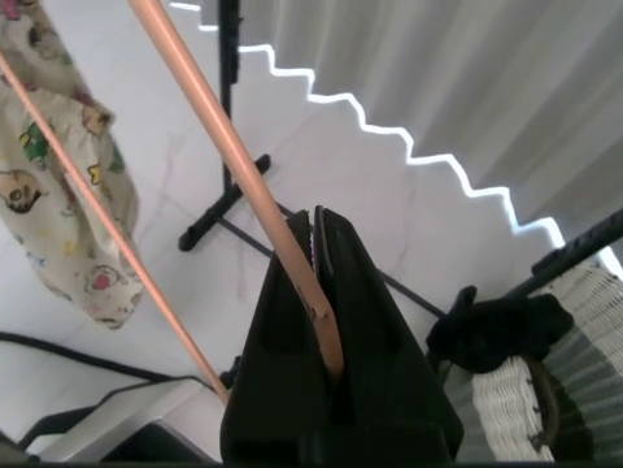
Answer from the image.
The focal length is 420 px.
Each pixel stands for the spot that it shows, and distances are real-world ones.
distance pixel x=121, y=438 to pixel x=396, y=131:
123.4cm
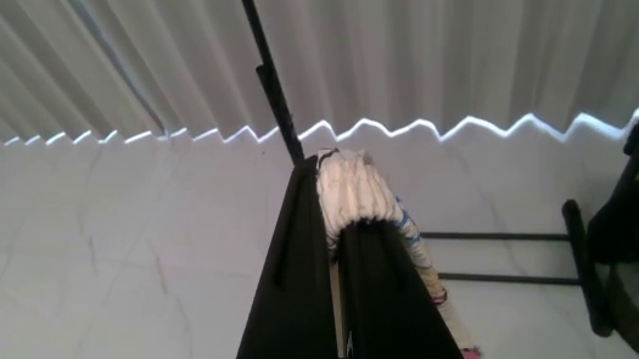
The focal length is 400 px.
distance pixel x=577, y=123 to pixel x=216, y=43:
135.1cm
